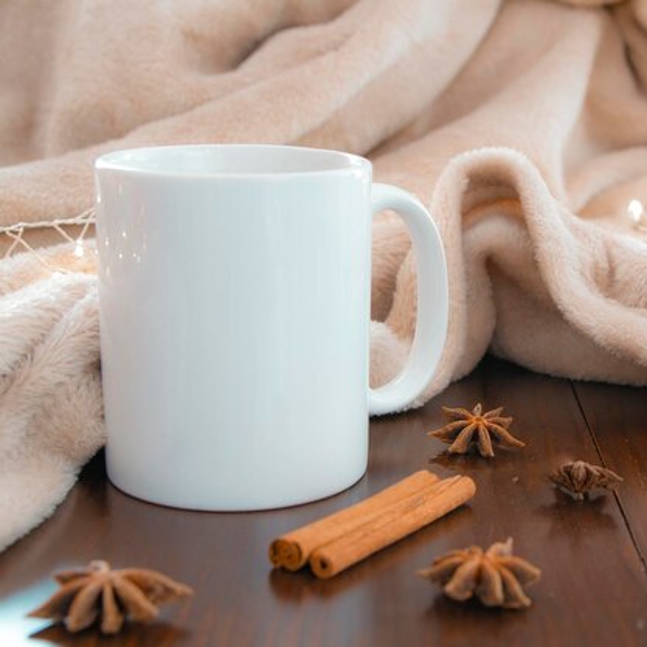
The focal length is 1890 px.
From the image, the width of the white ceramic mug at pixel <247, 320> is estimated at 98 mm.
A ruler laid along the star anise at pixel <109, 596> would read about 41 mm.
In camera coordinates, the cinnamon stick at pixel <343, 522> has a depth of 523 mm.
